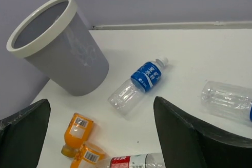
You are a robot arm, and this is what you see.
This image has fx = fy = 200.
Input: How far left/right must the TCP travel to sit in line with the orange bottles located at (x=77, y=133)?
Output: Left by 79 millimetres
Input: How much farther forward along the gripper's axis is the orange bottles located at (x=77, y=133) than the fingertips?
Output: 151 millimetres
